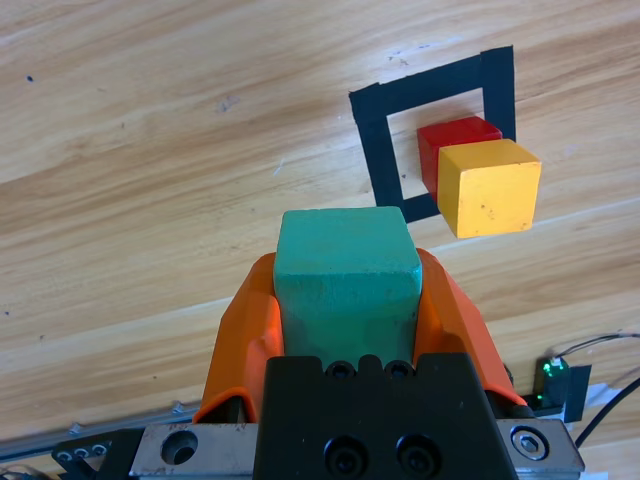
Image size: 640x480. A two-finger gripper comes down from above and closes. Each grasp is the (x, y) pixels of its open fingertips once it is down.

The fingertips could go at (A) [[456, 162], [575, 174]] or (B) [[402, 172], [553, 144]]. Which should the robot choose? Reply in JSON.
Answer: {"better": "B", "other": "finger_hits_object"}

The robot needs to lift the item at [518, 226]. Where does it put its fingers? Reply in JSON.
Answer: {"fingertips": [[401, 185], [550, 174]]}

